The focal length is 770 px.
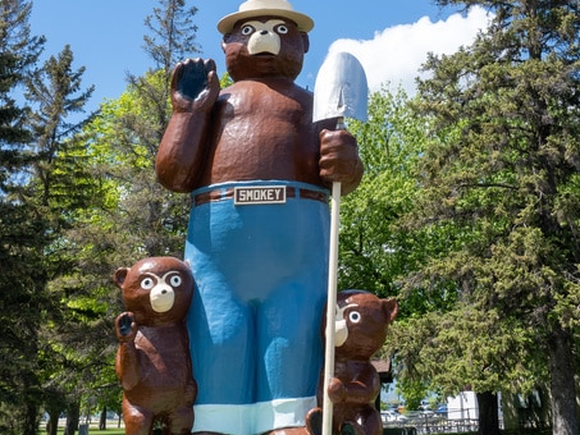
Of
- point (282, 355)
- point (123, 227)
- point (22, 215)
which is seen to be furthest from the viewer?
point (123, 227)

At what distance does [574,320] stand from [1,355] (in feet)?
27.2

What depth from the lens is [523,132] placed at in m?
13.3

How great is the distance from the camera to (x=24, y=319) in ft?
38.5

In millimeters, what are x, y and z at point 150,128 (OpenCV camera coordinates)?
(-2875, -1832, 15627)

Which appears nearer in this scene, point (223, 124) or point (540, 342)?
point (223, 124)

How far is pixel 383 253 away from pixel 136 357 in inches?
590

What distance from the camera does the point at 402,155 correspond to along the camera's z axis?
21859mm

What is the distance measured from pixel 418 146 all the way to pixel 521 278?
998 centimetres

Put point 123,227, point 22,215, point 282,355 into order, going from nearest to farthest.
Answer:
1. point 282,355
2. point 22,215
3. point 123,227

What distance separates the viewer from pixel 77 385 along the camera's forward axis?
14.7m

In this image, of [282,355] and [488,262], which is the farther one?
[488,262]

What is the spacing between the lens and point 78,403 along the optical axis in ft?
49.8

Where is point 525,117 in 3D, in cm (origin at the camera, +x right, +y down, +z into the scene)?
(391, -167, 1283)

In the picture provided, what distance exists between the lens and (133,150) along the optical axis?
16.2 metres

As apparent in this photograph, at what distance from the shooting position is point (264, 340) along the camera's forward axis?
6702mm

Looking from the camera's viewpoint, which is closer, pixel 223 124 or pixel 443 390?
pixel 223 124

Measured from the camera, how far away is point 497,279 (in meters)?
12.2

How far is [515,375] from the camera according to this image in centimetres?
1173

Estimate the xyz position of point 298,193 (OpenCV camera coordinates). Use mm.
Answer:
(80, -218, 7012)

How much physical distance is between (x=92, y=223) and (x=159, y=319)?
10575mm

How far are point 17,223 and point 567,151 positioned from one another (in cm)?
857

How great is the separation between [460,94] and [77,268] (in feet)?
25.8
